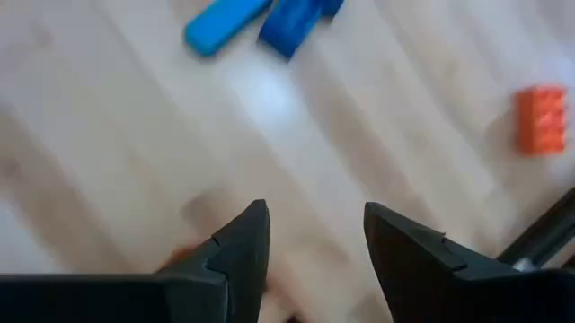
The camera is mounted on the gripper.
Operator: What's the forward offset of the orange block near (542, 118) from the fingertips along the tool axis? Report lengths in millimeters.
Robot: 168 mm
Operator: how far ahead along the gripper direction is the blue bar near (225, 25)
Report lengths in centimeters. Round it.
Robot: 15 cm
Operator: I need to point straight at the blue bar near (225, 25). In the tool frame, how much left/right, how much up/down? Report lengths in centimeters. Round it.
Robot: 6 cm to the left, 8 cm up
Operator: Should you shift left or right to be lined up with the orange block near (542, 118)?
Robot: Right
